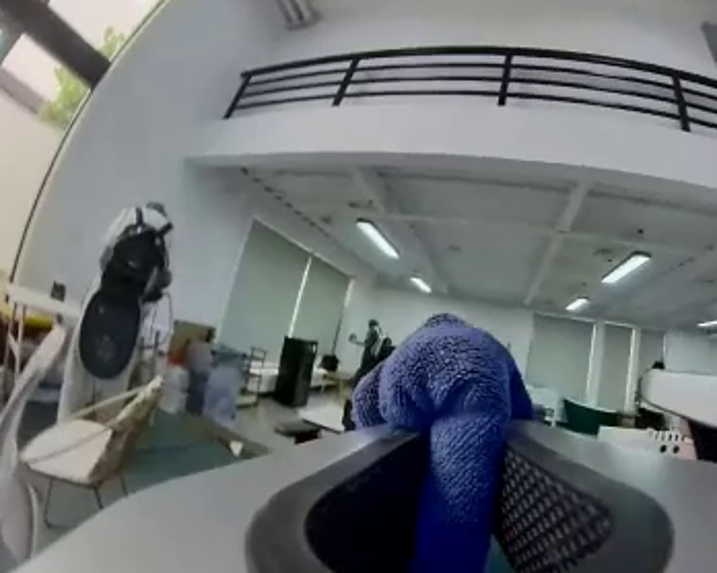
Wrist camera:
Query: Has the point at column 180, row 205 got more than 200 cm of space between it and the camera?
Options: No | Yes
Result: Yes
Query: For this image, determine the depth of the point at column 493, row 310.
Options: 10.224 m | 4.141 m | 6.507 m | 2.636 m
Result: 6.507 m
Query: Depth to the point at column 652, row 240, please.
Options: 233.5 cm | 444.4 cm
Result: 233.5 cm
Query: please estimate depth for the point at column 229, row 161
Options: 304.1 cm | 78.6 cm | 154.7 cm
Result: 304.1 cm
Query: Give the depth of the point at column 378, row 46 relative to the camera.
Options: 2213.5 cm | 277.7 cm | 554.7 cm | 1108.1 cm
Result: 277.7 cm
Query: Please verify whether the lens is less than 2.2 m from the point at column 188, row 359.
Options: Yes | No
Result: No
